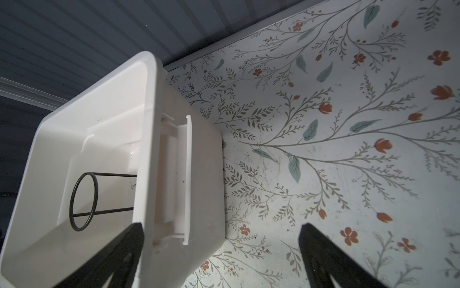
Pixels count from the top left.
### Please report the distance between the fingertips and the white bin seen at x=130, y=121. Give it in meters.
0.254 meters from the fingertips.

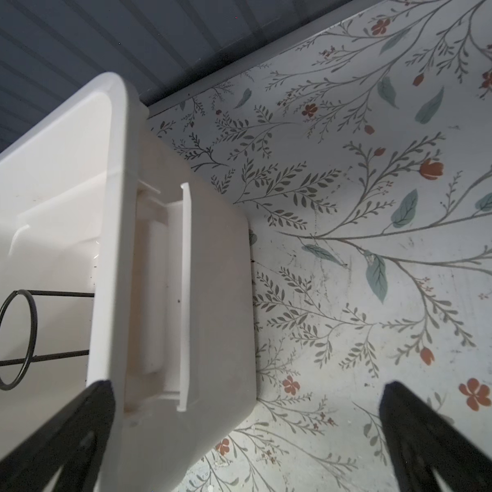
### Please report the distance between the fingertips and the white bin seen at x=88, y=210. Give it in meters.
0.273 meters from the fingertips.

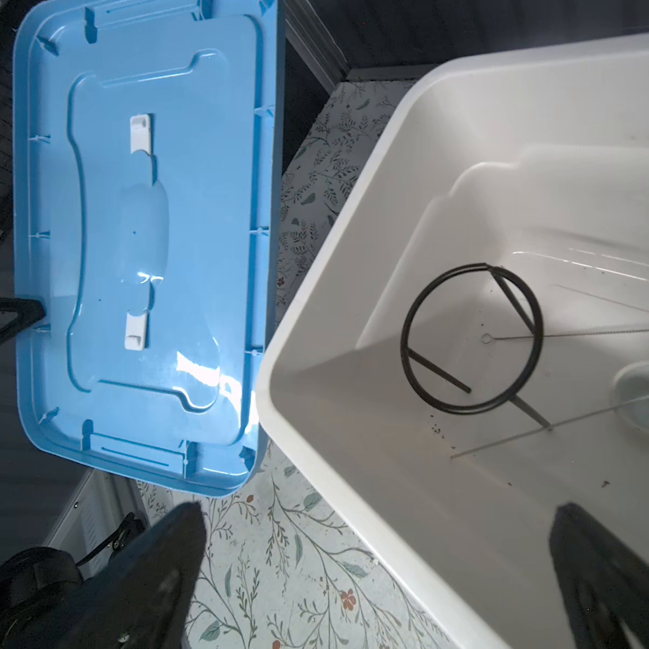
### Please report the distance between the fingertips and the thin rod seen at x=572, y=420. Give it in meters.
0.233 meters from the fingertips.

